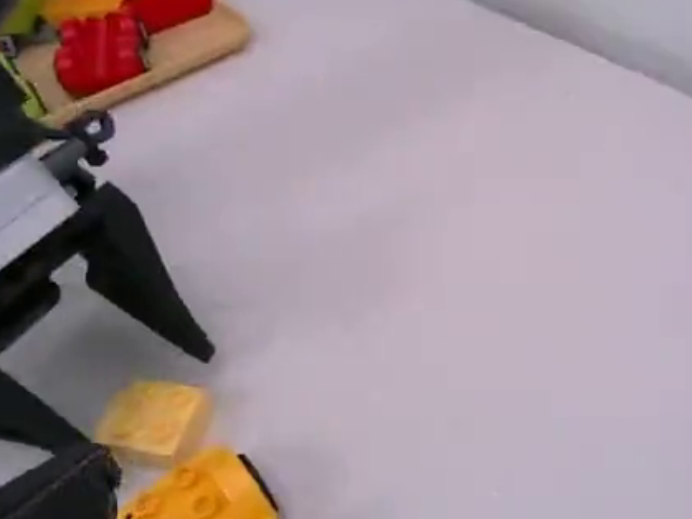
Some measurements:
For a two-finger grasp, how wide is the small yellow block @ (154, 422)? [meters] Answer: 0.041 meters
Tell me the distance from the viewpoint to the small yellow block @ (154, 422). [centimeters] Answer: 27.0 centimeters
